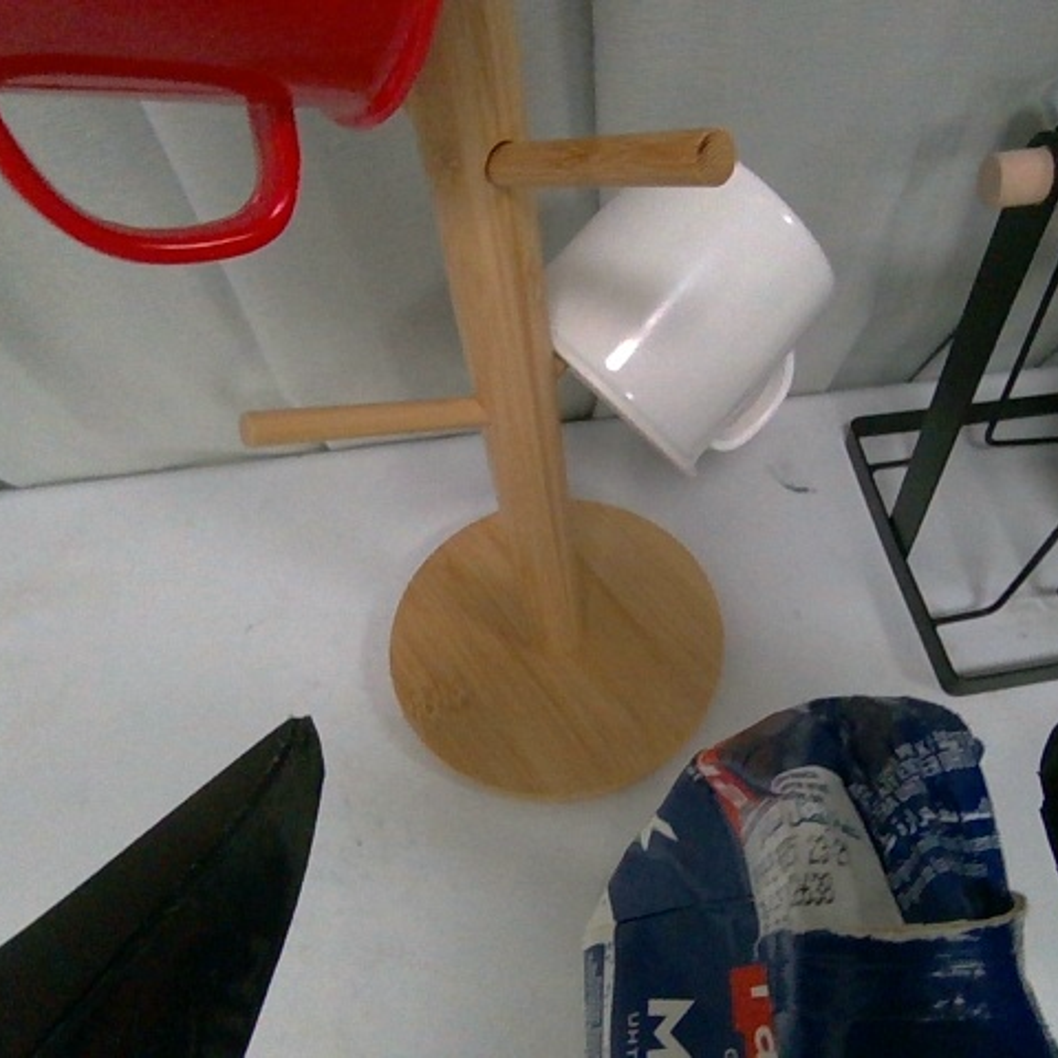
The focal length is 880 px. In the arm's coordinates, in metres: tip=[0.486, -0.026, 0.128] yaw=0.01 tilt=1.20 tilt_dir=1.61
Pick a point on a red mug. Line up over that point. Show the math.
Red mug: at (168, 34)
Where the gripper would land: (643, 927)
Offset right in the image ≈ -0.062 m
Offset up in the image ≈ 0.074 m
Image right, in the arm's axes = (cos(yaw), sin(yaw)) = (cos(0.01), sin(0.01)) = (1.000, 0.010)
Image up, in the arm's axes = (-sin(yaw), cos(yaw)) = (-0.010, 1.000)
Move = offset right × image right + offset up × image up = -0.062 × (1.000, 0.010) + 0.074 × (-0.010, 1.000) = (-0.063, 0.073) m
Goal = tip + move = (0.486, -0.026) + (-0.063, 0.073) = (0.423, 0.047) m
Length of the move = √((-0.063)² + 0.073²) = 0.096 m
Lined up to begin with (within 0.02 m)? 0.096 ≥ 0.02, so no
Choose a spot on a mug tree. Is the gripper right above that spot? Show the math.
Mug tree: at (521, 441)
Where the gripper would land: (643, 927)
Offset right in the image ≈ -0.029 m
Offset up in the image ≈ 0.117 m
Image right, in the arm's axes = (cos(yaw), sin(yaw)) = (cos(0.01), sin(0.01)) = (1.000, 0.010)
Image up, in the arm's axes = (-sin(yaw), cos(yaw)) = (-0.010, 1.000)
Move = offset right × image right + offset up × image up = -0.029 × (1.000, 0.010) + 0.117 × (-0.010, 1.000) = (-0.030, 0.117) m
Goal = tip + move = (0.486, -0.026) + (-0.030, 0.117) = (0.456, 0.091) m
Length of the move = √((-0.030)² + 0.117²) = 0.121 m
Lined up (within 0.02 m)? 0.121 ≥ 0.02, so no
